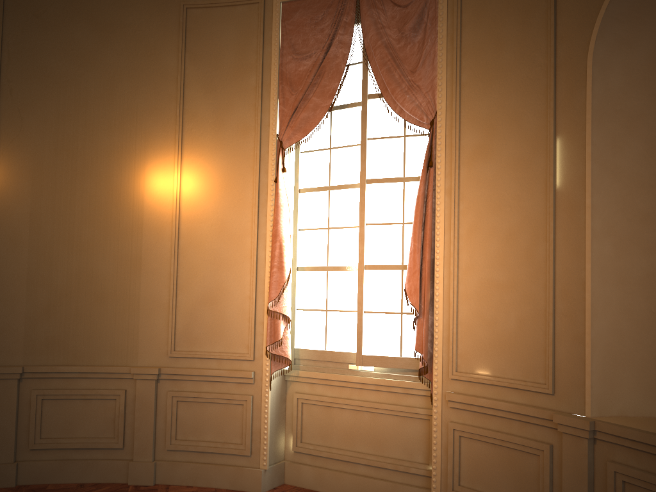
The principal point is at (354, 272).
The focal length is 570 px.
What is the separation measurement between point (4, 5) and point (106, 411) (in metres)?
3.23

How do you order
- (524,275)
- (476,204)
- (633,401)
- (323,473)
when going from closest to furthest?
(633,401) < (524,275) < (476,204) < (323,473)

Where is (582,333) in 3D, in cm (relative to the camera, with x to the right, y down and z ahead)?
(115, 31, 287)

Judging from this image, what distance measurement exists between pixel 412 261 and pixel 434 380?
0.77 meters

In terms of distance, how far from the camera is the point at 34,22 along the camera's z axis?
444 cm

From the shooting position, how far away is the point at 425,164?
3673mm

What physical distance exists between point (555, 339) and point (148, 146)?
11.0 feet

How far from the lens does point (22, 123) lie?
4.39 m

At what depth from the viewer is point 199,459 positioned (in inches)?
171

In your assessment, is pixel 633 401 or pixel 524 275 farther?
pixel 524 275

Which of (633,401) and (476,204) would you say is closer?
(633,401)

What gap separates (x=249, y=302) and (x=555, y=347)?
230cm

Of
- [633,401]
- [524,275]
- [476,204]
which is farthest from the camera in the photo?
[476,204]

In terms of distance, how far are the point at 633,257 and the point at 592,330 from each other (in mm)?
440

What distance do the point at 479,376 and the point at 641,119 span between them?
5.39ft

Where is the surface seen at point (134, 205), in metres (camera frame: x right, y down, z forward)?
(-1.74, -0.53, 4.48)

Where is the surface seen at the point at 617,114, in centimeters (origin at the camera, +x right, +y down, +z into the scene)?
(135, -81, 293)

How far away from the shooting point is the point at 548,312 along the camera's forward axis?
3.03 metres

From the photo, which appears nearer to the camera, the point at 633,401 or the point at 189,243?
the point at 633,401

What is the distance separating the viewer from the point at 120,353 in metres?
4.43

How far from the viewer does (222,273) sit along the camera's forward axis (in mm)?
4396

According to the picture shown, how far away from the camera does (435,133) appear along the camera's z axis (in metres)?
3.72

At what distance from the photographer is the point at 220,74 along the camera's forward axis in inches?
176
